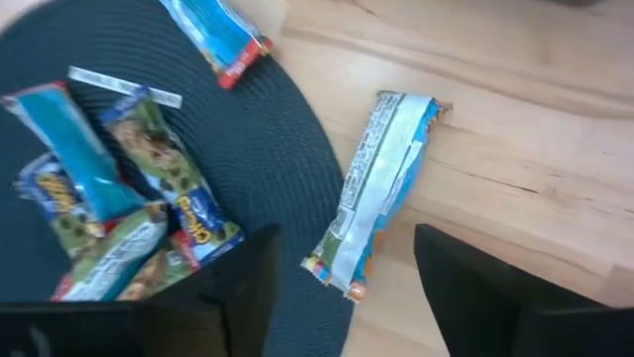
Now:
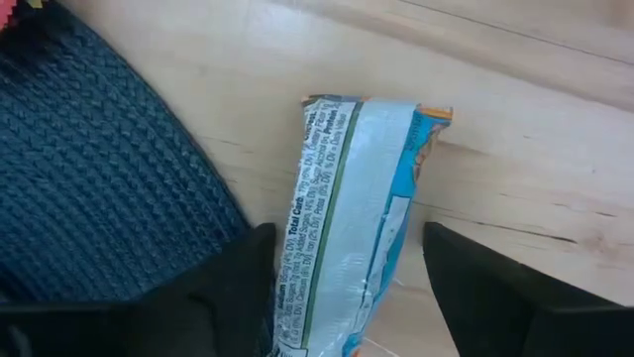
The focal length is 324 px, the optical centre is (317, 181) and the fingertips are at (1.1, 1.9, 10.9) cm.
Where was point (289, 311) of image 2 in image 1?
[351, 190]
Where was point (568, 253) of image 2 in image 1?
[533, 200]
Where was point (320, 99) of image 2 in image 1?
[385, 92]
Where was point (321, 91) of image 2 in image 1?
[385, 93]
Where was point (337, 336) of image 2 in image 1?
[372, 210]
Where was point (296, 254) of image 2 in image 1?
[360, 161]
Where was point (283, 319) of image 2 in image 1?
[346, 193]
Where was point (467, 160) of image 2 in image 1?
[463, 136]
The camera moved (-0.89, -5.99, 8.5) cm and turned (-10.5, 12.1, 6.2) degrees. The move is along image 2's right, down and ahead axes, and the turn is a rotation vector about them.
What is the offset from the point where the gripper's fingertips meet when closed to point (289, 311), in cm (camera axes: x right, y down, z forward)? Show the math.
In image 1: (351, 190)
Lens distortion: small
Corrected for the turn = (351, 190) rotated by (10.5, -12.1, -6.2) degrees = (280, 130)
Parallax in y = 130 - 311 = -181 px
Pixels from centre = 130 - 181 = -51 px
Depth = (focal length * move down - pixels from centre * move ahead) / parallax = (324 * (-5.99) - (-51) * 8.5) / (-181) = (-1940.76 - (-433.5)) / (-181) = -1507.26 / (-181) = 8.3 cm
Right of the camera = (x - centre x) * depth / focal length = (289 - 317) * 8.3 / 324 = -0.7 cm
Down from the camera = (y - centre y) * depth / focal length = (311 - 181) * 8.3 / 324 = 3.3 cm
Offset = (right, down, depth) - fingertips = (-0.7, 3.3, 8.3) - (1.1, 1.9, 10.9) = (-1.8, 1.4, -2.6) cm
Would the fingertips close on that exact spot? maybe
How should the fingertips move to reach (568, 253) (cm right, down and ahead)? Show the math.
In image 1: (533, 200)
Lens distortion: small
Corrected for the turn = (533, 200) rotated by (10.5, -12.1, -6.2) degrees = (445, 124)
Parallax in y = 124 - 253 = -129 px
Pixels from centre = 124 - 181 = -57 px
Depth = (focal length * move down - pixels from centre * move ahead) / parallax = (324 * (-5.99) - (-57) * 8.5) / (-129) = (-1940.76 - (-484.5)) / (-129) = -1456.26 / (-129) = 11.3 cm
Right of the camera ≈ 8.9 cm
Down from the camera ≈ 2.6 cm
Offset = (right, down, depth) - fingertips = (8.9, 2.6, 11.3) - (1.1, 1.9, 10.9) = (7.8, 0.7, 0.4) cm
Would the fingertips close on that exact spot? no
